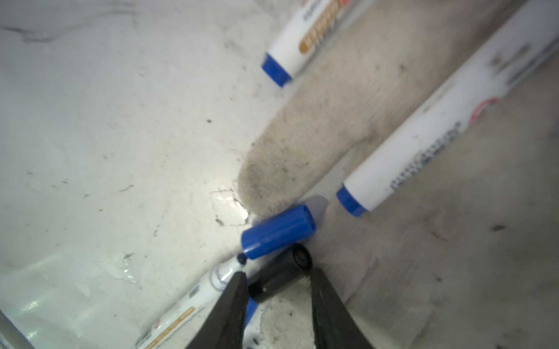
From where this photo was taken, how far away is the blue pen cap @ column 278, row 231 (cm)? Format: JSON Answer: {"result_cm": 9}
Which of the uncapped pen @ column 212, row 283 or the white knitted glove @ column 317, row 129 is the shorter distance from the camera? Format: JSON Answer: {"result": "white knitted glove"}
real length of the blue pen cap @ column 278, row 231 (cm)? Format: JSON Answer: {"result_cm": 4}
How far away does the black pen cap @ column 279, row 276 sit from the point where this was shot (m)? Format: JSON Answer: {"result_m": 0.09}
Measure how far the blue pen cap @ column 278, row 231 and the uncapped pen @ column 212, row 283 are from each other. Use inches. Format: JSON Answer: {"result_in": 2}
